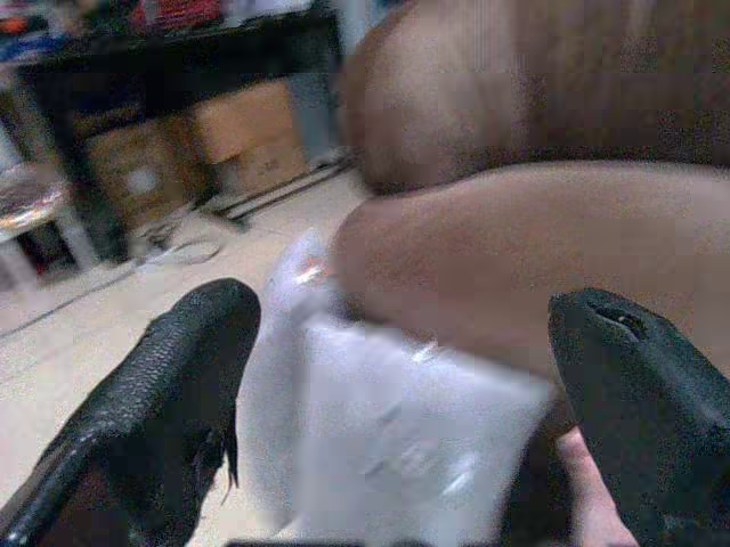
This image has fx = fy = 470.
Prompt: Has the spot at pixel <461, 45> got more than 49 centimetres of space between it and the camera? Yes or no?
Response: Yes.

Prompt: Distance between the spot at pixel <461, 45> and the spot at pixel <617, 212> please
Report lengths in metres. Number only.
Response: 0.411

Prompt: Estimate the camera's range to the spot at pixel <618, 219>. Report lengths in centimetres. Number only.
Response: 54.9

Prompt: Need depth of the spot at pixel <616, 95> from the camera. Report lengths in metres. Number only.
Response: 0.745

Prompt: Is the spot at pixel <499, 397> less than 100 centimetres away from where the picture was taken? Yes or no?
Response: Yes.

